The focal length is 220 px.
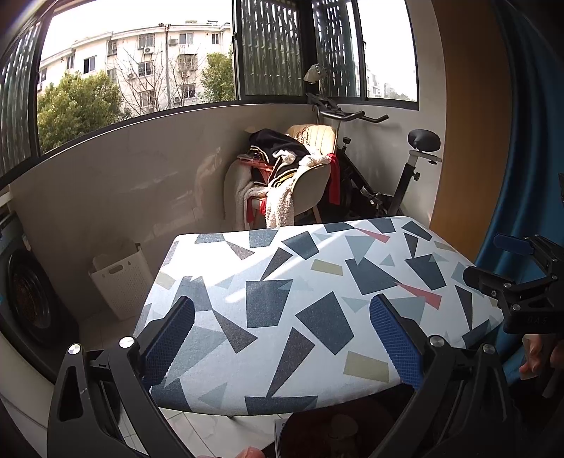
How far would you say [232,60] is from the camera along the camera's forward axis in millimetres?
1191

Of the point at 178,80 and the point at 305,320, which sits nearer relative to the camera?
the point at 305,320

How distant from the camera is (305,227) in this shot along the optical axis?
0.770 m

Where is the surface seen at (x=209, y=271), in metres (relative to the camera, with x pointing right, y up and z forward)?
(-0.196, -0.103, 0.576)

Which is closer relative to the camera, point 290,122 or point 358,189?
point 358,189

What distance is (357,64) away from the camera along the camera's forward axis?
52.94 inches

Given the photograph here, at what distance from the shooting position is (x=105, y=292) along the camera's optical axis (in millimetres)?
833

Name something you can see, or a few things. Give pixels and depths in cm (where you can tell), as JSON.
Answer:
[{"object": "white laundry basket", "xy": [120, 278], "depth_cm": 87.5}, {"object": "ironing board", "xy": [282, 282], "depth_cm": 53.3}, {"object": "exercise bike", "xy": [405, 169], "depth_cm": 106.8}, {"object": "washing machine", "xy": [28, 299]}, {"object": "dark round bin", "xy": [338, 430]}, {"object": "blue curtain", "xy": [522, 141]}]

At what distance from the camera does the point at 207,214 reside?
4.481 ft

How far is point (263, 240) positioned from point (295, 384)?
475mm

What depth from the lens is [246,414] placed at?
261 millimetres

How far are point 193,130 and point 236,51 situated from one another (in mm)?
750

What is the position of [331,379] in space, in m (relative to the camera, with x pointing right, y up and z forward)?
(0.088, -0.248, 0.302)

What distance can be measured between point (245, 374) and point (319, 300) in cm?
23.3

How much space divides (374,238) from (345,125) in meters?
1.247

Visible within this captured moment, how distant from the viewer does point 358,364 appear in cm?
32.1

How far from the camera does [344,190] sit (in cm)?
142.2

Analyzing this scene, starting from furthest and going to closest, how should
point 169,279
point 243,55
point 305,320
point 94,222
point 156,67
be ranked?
point 243,55, point 156,67, point 94,222, point 169,279, point 305,320
